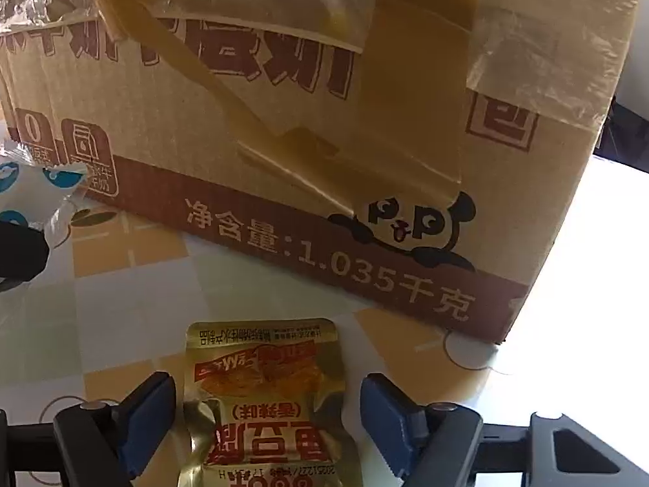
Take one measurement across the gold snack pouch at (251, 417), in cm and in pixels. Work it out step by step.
Physical span ≈ 5.3 cm
Edges: (184, 419), (341, 416)
Span in pixels = √((341 - 184)² + (419 - 416)²) = 157 px
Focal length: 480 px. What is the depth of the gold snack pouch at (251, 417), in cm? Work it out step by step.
Distance from the camera = focal length · physical span / span in pixels = 480 · 5.3 / 157 = 16.2 cm
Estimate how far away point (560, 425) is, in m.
0.077
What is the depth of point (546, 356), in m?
0.173
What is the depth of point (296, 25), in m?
0.133
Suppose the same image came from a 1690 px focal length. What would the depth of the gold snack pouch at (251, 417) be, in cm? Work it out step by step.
Distance from the camera = focal length · physical span / span in pixels = 1690 · 5.3 / 157 = 57.1 cm
